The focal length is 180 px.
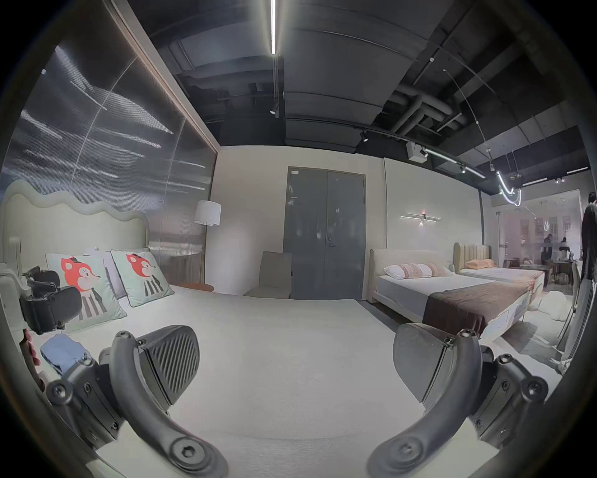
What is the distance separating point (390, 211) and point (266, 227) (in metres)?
2.308

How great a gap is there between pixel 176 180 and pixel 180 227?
2.049 ft

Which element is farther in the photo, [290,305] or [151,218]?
[151,218]

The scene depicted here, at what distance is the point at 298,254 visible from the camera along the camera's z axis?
2930 millimetres

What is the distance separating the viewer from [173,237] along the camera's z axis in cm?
191.5

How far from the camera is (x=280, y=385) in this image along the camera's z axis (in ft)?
1.344

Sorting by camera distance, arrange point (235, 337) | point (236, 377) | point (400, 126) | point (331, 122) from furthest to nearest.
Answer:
1. point (400, 126)
2. point (331, 122)
3. point (235, 337)
4. point (236, 377)

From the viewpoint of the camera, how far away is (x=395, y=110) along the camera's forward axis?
2.557m

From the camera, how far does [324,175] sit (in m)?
3.014

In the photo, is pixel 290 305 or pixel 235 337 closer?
pixel 235 337

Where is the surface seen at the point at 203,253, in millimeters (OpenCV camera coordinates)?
(-1626, 235, 2740)

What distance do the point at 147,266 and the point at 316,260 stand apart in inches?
95.96

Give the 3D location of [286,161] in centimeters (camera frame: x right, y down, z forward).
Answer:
(-21.8, -140.4, 297.3)

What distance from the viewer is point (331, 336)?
0.753 m

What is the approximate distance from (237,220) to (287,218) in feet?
2.825

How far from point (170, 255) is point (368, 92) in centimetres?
315.3

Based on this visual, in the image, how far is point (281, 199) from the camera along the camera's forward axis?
9.653ft

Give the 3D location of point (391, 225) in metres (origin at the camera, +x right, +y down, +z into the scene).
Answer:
(1.752, -0.279, 3.024)

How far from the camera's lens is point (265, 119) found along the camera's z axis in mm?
2961

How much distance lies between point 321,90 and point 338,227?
7.019 ft

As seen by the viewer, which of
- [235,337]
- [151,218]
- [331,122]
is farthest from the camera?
[331,122]

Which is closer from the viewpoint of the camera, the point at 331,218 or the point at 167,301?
the point at 167,301

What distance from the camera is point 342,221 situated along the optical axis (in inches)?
118.45
